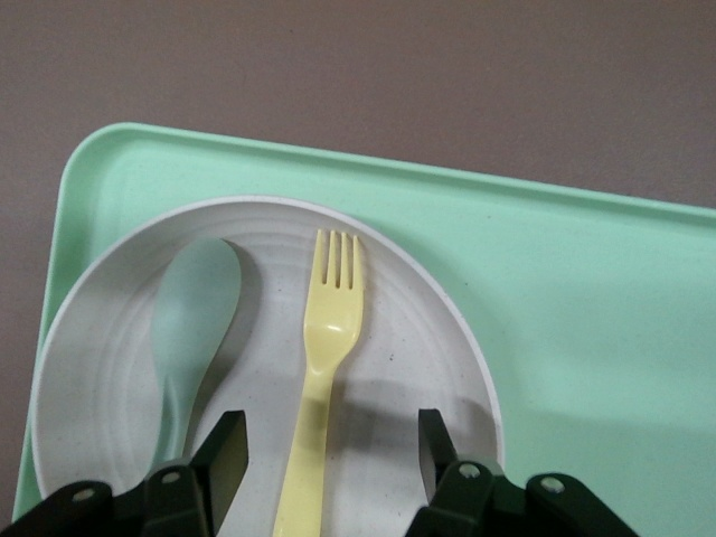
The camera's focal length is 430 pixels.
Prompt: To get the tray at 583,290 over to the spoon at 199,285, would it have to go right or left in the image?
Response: left

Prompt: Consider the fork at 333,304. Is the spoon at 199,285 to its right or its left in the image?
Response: left

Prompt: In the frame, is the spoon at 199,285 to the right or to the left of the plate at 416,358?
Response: left

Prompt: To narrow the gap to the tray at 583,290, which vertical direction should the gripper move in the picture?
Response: up

